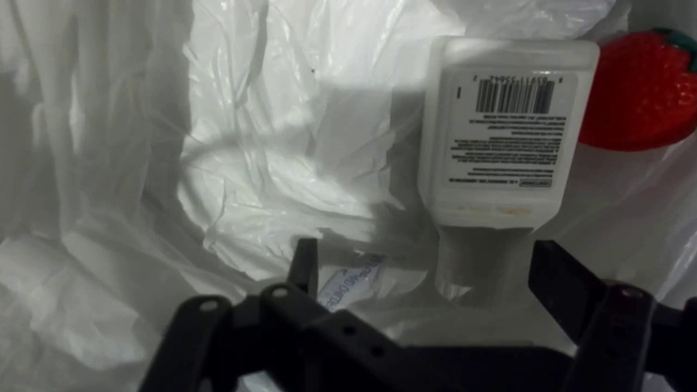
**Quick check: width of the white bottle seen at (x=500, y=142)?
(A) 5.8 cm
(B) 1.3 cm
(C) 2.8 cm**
A

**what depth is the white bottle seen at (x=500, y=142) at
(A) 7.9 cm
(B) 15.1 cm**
B

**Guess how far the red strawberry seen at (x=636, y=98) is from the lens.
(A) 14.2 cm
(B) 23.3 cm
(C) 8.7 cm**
A

